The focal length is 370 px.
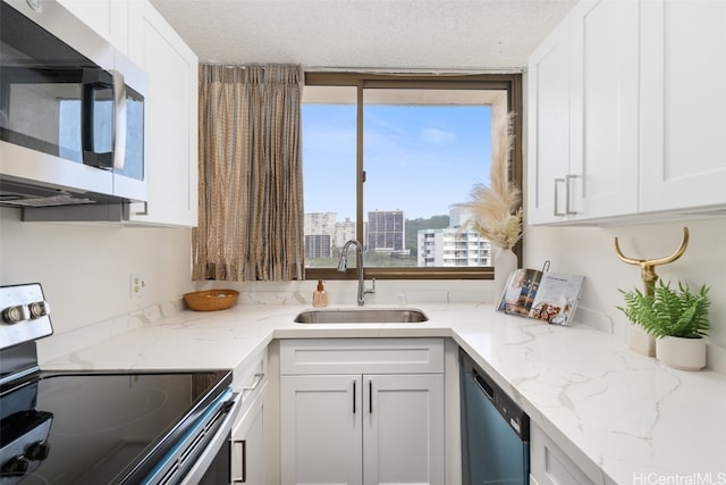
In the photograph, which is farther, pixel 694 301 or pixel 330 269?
pixel 330 269

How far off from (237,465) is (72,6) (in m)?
1.37

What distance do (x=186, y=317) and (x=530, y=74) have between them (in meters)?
2.02

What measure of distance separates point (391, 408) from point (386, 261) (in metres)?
0.97

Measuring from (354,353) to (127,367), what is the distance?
894 mm

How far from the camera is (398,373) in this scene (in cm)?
169

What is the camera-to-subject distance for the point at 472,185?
2170 mm

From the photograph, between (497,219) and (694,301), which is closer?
(694,301)

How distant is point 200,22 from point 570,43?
1.65 metres

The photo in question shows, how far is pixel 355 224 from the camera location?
2.40 m

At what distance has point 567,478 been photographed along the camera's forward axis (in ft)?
2.74

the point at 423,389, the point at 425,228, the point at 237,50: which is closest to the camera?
the point at 423,389

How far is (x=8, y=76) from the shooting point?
66 cm

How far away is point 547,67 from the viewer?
149 cm

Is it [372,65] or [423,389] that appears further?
[372,65]

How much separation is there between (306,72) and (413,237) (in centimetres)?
125

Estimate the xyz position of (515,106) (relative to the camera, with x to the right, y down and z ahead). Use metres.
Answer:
(0.98, -0.87, 2.37)

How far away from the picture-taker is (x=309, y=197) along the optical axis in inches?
94.7

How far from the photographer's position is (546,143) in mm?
1497

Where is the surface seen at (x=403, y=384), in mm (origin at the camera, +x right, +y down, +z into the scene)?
(185, 650, 1689)

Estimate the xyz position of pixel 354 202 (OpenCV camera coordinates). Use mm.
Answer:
(-55, -259, 2402)

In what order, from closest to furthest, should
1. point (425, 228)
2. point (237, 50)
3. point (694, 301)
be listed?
point (694, 301), point (237, 50), point (425, 228)

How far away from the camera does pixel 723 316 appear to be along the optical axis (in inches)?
43.1
